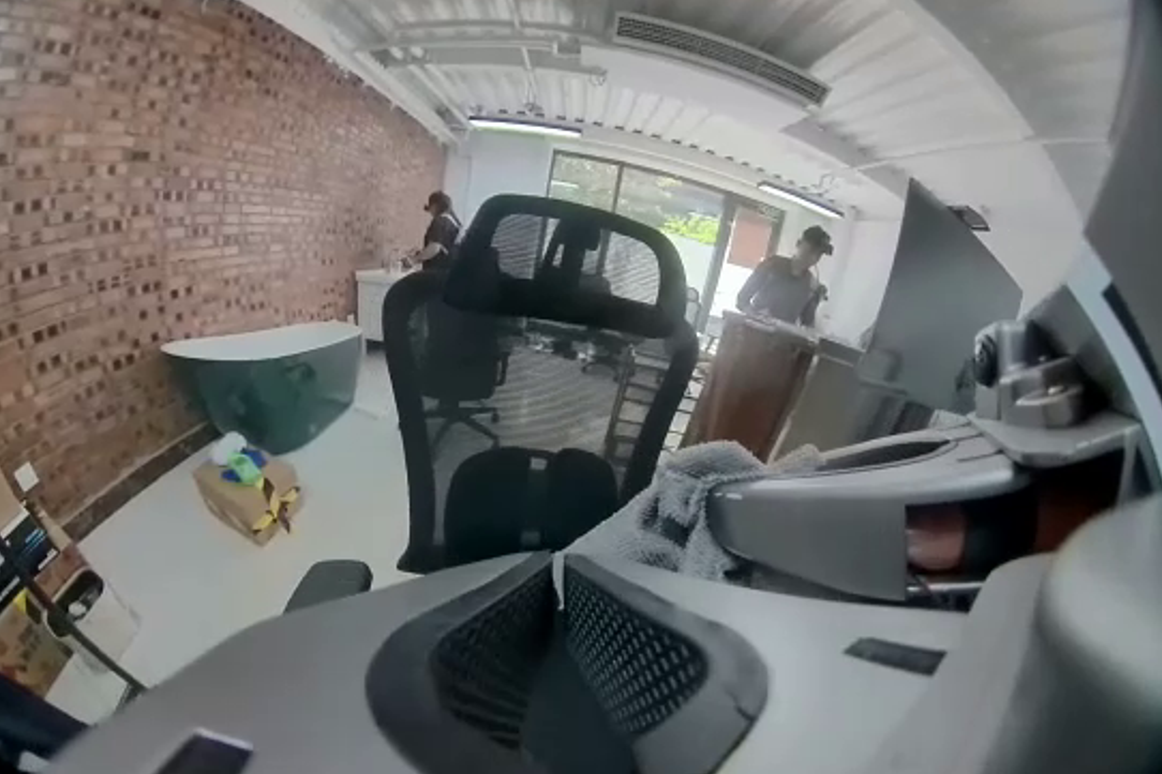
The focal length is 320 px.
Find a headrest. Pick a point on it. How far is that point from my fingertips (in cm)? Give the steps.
Where the fingertips would meet: at (583, 533), depth ≈ 11.0 cm
Headrest: at (530, 256), depth ≈ 40.0 cm
Forward = object depth − fingertip depth = 40.0 − 11.0 = 29.0 cm
Right of the fingertips ≈ -4.7 cm
Down from the fingertips ≈ -22.1 cm
Distance = √(forward² + right² + down²) = √(29.0² + (-4.7)² + (-22.1)²) = 36.8 cm
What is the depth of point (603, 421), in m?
0.54
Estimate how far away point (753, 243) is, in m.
3.80
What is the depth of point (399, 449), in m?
1.67
